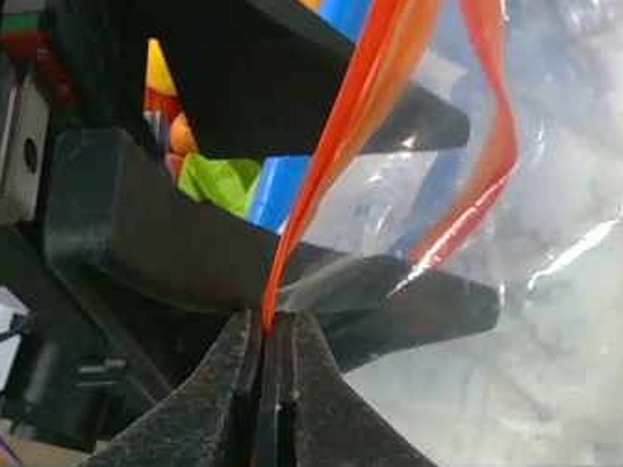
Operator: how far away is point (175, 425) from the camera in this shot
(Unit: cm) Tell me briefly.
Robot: From where the picture was taken, point (175, 425) is about 9.0 cm away.
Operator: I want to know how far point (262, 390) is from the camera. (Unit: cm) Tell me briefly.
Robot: The depth of point (262, 390) is 10.6 cm.
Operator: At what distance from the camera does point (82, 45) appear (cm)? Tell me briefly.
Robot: Along the camera's viewing axis, point (82, 45) is 14.5 cm out.
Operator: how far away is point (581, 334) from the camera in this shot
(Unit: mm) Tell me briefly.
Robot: Point (581, 334) is at a depth of 346 mm.
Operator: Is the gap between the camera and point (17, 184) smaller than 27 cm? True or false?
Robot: True.
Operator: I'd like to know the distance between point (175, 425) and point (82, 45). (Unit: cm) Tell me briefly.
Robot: Taking depth into account, point (175, 425) and point (82, 45) are 8.3 cm apart.
